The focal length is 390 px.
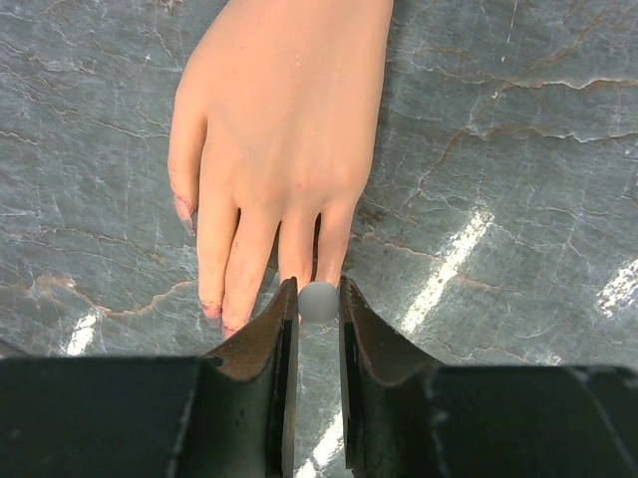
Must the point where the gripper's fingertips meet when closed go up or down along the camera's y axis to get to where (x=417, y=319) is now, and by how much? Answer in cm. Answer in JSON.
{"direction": "down", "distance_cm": 2.2}

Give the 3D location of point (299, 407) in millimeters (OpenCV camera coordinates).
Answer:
(-3, 20, 46)

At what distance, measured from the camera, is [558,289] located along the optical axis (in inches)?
7.33

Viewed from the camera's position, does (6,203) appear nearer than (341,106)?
No

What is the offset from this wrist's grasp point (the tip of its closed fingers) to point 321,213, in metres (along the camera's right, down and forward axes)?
(0.000, -0.030, 0.023)

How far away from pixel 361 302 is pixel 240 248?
0.074 m

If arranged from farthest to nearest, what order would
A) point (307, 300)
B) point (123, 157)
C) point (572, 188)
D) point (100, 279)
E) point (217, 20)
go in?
1. point (100, 279)
2. point (123, 157)
3. point (572, 188)
4. point (217, 20)
5. point (307, 300)

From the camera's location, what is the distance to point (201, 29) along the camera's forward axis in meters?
0.174

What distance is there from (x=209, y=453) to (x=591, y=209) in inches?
7.70

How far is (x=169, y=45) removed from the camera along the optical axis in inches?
7.02

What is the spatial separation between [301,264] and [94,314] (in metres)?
0.138

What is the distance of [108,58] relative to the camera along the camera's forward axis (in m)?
0.184

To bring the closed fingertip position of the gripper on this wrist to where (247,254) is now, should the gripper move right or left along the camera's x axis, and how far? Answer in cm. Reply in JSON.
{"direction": "left", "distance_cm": 3.2}

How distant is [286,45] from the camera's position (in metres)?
0.136

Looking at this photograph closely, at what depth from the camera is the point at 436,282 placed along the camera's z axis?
0.635 ft

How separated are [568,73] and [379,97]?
3.19 inches

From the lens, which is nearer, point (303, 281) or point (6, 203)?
point (303, 281)

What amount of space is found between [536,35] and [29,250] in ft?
0.914

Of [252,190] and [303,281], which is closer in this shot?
[252,190]

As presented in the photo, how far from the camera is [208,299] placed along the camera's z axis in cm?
19.6

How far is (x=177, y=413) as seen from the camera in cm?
3.1

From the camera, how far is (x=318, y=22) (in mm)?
133

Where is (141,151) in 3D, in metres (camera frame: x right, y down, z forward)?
(-0.092, -0.045, 0.195)

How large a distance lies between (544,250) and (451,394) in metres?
0.176

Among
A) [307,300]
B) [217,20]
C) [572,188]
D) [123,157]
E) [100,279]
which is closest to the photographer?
[307,300]

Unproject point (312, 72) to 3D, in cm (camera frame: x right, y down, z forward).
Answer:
(-0.4, -6.0, 13.9)

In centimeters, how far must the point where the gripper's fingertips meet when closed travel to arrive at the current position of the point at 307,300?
2.4
